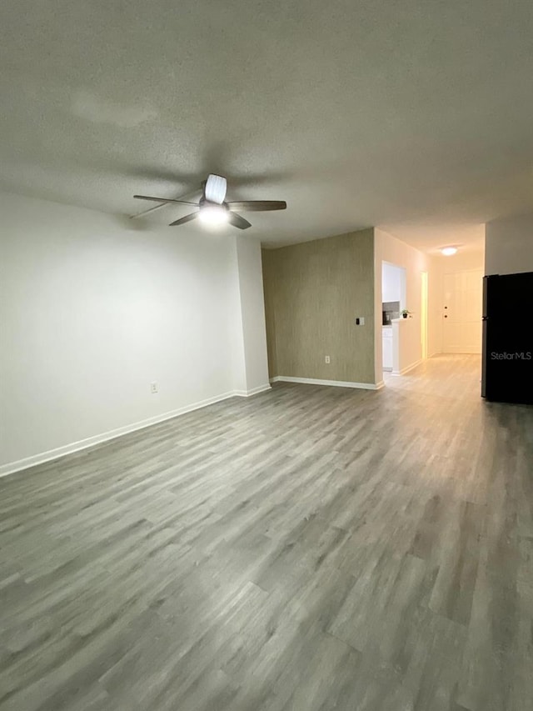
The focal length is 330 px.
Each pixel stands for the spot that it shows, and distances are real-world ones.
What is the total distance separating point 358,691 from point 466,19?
8.72 ft

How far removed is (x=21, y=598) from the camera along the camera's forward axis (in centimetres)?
163

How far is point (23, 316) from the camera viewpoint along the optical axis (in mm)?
3088

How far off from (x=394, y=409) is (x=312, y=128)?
3309mm

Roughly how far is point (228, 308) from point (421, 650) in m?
4.56

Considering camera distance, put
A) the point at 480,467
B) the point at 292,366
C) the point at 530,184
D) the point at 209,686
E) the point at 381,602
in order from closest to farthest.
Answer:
the point at 209,686
the point at 381,602
the point at 480,467
the point at 530,184
the point at 292,366

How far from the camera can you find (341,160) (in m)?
2.64

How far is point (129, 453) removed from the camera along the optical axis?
331cm

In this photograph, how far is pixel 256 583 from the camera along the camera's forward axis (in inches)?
64.2

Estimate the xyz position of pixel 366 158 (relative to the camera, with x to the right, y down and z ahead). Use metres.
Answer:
(0.79, -1.57, 2.62)

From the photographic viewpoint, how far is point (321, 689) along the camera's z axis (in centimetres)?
114

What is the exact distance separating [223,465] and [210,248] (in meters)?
3.27

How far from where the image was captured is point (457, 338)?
27.6 feet

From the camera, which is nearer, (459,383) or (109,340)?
(109,340)

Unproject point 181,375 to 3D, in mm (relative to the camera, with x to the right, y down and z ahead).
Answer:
(-1175, 278, 4566)

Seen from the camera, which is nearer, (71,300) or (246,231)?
(71,300)

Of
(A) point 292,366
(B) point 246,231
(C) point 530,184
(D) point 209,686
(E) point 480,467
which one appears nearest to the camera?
(D) point 209,686

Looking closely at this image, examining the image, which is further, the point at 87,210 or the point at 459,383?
the point at 459,383

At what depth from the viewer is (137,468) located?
2988 mm

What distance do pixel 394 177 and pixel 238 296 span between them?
2742 millimetres

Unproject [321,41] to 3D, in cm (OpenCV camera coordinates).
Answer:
(25, -142, 149)

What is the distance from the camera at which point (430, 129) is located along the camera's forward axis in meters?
2.23

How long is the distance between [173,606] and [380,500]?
144 cm
